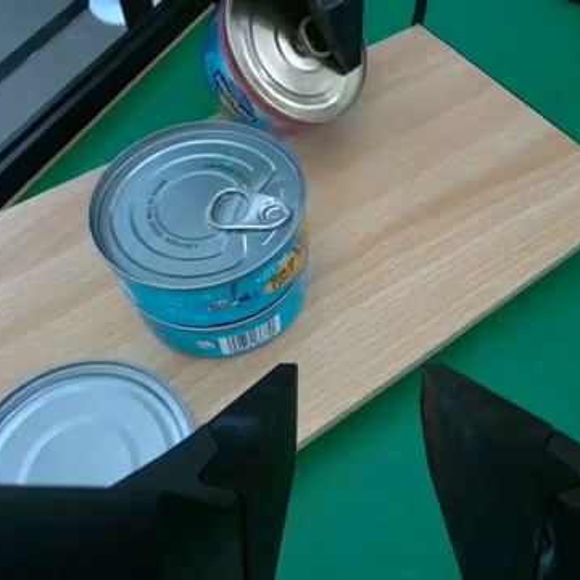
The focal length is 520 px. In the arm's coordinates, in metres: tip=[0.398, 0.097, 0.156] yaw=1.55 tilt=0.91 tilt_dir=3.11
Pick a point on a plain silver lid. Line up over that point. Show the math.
Plain silver lid: pixel (79, 427)
Where the gripper would land: (335, 519)
Offset right in the picture ≈ -0.095 m
Offset up in the picture ≈ 0.019 m
Picture right, in the arm's axes = (cos(yaw), sin(yaw)) = (cos(1.55), sin(1.55)) = (0.021, 1.000)
Picture up, in the arm's axes = (-sin(yaw), cos(yaw)) = (-1.000, 0.021)
Move = offset right × picture right + offset up × picture up = -0.095 × (0.021, 1.000) + 0.019 × (-1.000, 0.021) = (-0.021, -0.095) m
Goal = tip + move = (0.398, 0.097) + (-0.021, -0.095) = (0.377, 0.002) m
Length of the move = √((-0.021)² + (-0.095)²) = 0.097 m
Lined up before the move (within 0.02 m)? 0.097 ≥ 0.02, so no
